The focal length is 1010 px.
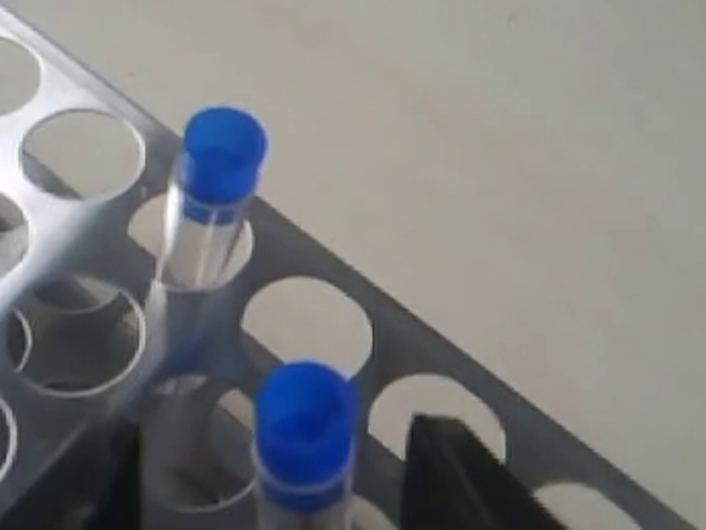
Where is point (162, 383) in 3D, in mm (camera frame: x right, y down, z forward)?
(-29, 18, 155)

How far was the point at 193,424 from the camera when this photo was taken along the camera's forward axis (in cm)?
15.4

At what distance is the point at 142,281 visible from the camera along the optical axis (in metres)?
0.164

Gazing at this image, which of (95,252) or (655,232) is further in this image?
(655,232)

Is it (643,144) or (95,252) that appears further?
(643,144)

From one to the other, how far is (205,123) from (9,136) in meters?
0.056

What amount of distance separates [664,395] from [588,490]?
0.446 feet

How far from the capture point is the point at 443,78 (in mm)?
346

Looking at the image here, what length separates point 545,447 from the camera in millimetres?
159

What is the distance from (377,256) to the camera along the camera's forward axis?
29.2cm

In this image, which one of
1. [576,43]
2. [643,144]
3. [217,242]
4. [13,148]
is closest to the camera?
[217,242]

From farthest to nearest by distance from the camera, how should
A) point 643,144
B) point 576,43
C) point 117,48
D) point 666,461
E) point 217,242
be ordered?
1. point 576,43
2. point 643,144
3. point 117,48
4. point 666,461
5. point 217,242

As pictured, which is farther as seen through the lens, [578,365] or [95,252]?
[578,365]

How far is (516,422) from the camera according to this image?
0.161 metres

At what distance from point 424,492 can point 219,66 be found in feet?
0.783

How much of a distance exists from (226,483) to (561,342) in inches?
6.27

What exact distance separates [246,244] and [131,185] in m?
0.024

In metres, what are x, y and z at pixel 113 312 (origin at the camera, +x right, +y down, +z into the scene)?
(-0.039, 0.008, 0.161)

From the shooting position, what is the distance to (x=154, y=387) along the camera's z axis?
6.07 inches

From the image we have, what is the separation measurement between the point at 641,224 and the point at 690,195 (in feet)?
0.083

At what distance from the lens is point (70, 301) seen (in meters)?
0.160

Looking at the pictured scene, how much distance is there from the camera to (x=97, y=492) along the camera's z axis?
0.095 meters

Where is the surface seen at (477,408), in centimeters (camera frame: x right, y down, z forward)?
(2.0, 2.3, 16.7)
